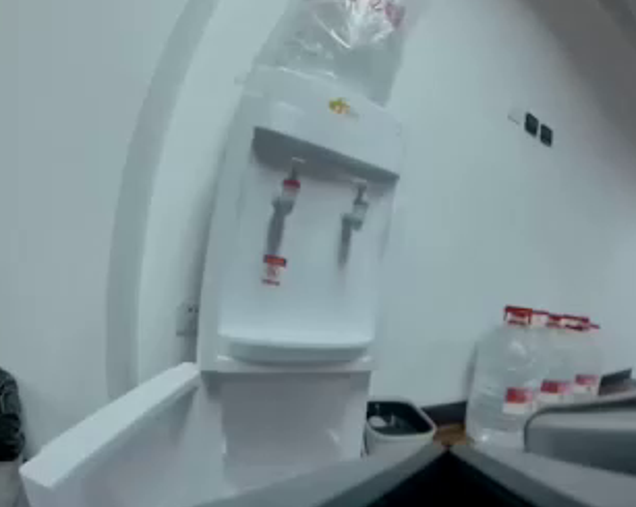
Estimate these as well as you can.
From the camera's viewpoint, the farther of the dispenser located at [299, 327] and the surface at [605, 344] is the surface at [605, 344].
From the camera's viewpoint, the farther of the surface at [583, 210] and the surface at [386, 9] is the surface at [583, 210].
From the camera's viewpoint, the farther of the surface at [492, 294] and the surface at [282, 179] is the surface at [492, 294].
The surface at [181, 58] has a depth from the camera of 68.4 centimetres.
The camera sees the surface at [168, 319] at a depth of 76.8 centimetres.
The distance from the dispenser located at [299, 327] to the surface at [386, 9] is 61.0 centimetres.
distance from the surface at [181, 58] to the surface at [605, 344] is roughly 232.7 centimetres
